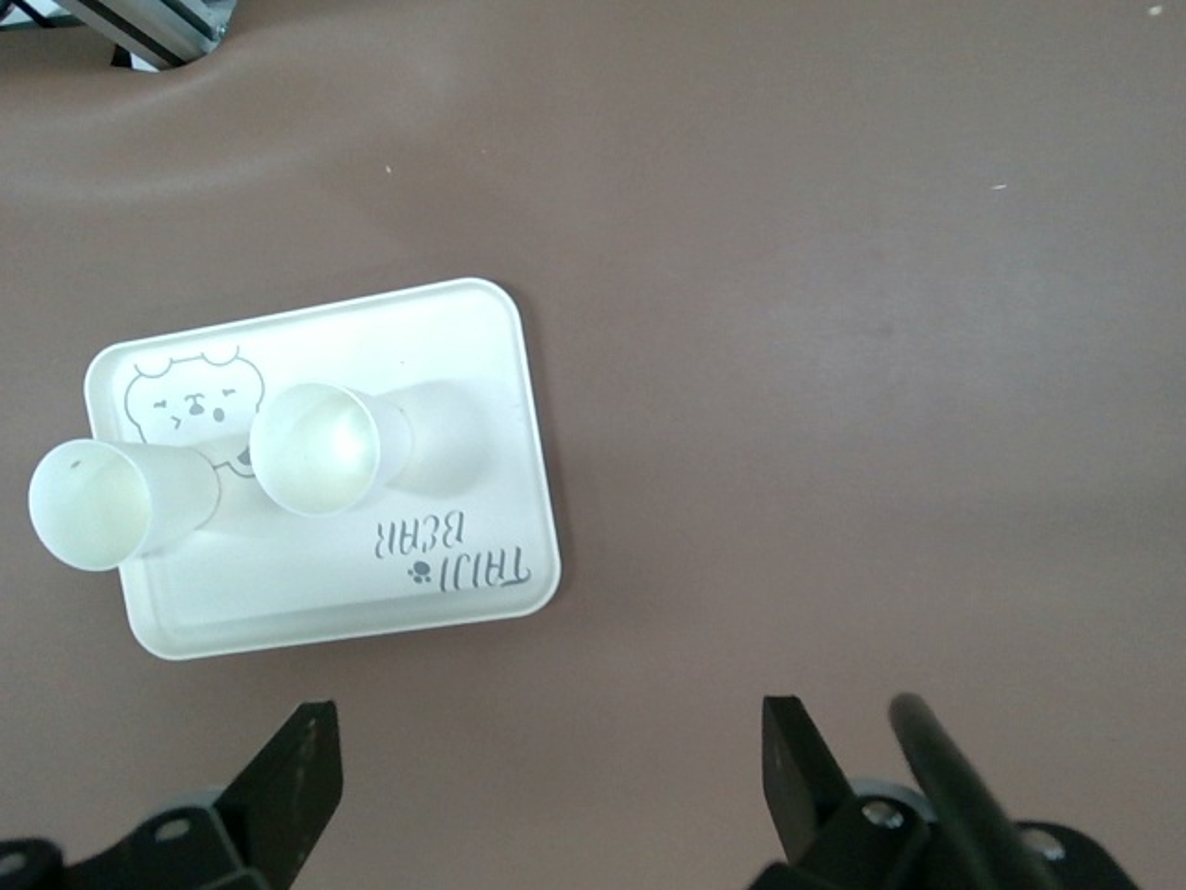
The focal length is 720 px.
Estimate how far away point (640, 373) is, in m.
0.461
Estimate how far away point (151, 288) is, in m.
0.491
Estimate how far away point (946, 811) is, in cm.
10.5
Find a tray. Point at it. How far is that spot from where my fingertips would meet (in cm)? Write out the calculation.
Where the fingertips would meet: at (550, 709), depth ≈ 16.4 cm
Tray: at (523, 401), depth ≈ 46.7 cm
Forward = object depth − fingertip depth = 46.7 − 16.4 = 30.3 cm
Right of the fingertips ≈ -3.7 cm
Down from the fingertips ≈ -9.0 cm
Total distance = √(forward² + right² + down²) = √(30.3² + (-3.7)² + (-9.0)²) = 31.8 cm
